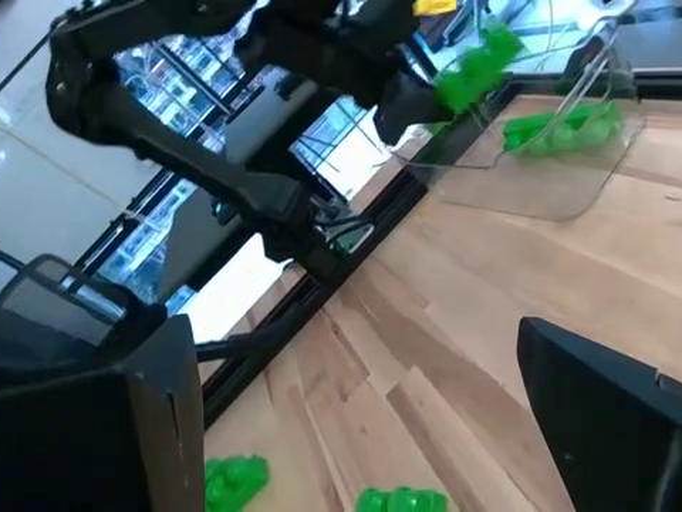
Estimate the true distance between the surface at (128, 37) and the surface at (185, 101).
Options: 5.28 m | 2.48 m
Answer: 2.48 m
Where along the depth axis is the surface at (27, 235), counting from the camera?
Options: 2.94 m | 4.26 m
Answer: 2.94 m
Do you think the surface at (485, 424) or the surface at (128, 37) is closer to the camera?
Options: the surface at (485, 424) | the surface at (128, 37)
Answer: the surface at (485, 424)
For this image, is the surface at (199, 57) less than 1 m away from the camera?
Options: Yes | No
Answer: No
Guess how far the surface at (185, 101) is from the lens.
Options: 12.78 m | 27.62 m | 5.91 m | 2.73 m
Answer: 2.73 m
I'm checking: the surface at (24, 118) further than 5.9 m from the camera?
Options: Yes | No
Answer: No
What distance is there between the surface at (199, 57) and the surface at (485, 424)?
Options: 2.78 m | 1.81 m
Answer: 2.78 m
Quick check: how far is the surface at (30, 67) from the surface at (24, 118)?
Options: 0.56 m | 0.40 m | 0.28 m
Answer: 0.28 m
